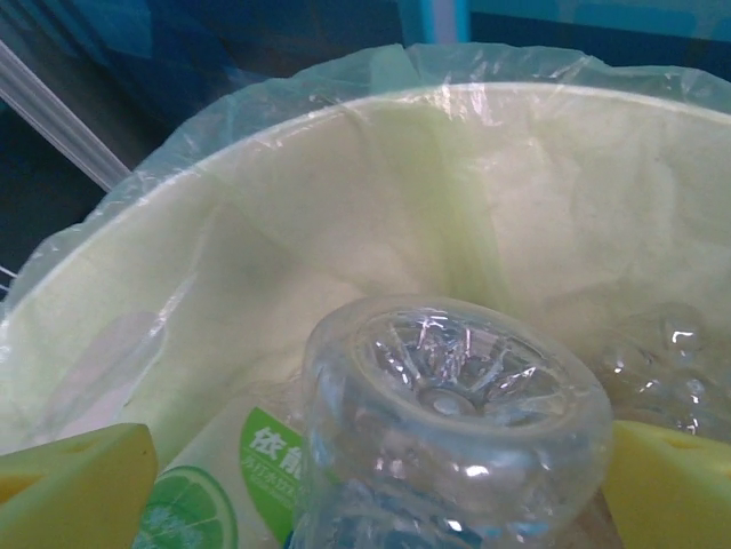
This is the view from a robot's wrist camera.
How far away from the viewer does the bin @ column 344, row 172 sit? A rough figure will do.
15 cm
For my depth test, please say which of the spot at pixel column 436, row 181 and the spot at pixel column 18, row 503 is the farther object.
the spot at pixel column 436, row 181
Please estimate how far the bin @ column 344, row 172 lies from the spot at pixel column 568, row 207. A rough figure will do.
7 cm
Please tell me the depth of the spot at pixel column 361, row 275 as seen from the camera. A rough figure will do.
19 cm
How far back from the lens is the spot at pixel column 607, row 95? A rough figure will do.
11 cm
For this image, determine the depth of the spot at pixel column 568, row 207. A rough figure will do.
14 cm
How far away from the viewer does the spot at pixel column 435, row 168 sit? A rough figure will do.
14 cm
